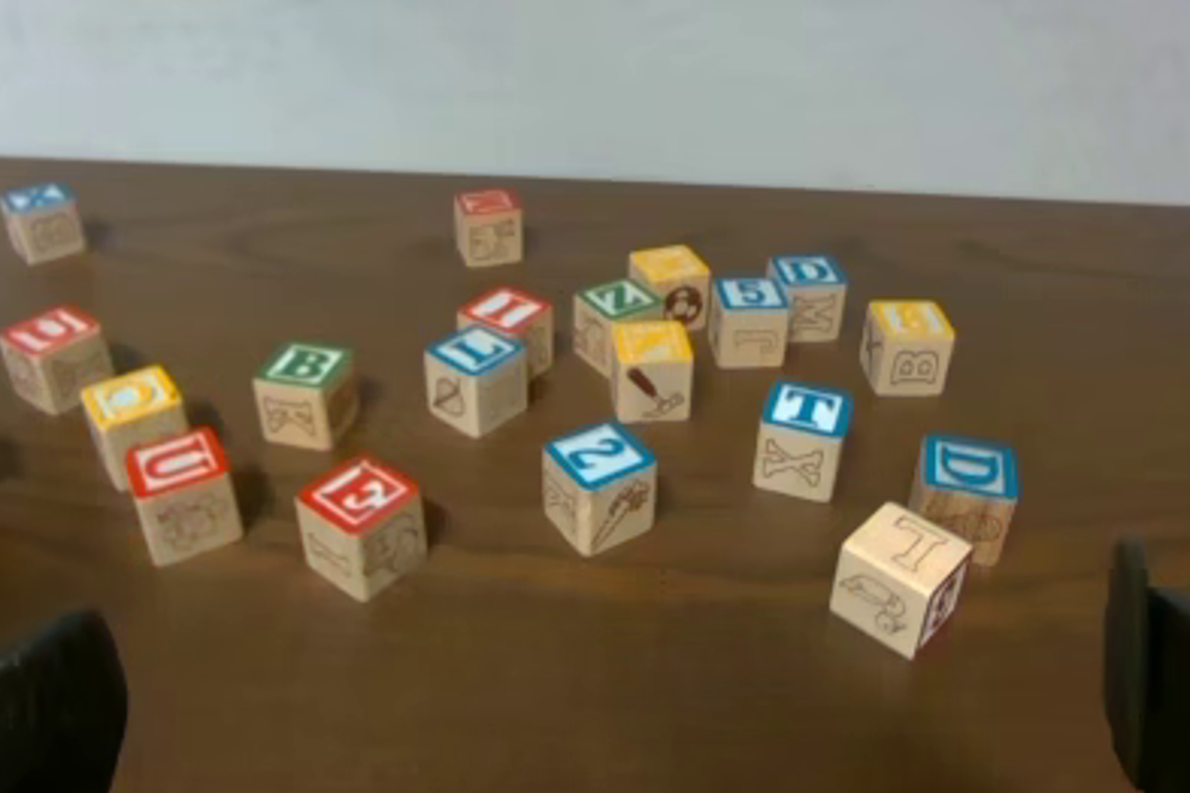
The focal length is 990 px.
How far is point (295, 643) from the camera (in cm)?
30.6
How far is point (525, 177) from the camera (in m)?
0.621
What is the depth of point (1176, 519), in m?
0.364
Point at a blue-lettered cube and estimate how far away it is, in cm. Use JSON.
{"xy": [601, 470], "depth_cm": 33.1}
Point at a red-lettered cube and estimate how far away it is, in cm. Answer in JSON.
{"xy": [358, 506], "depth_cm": 31.4}
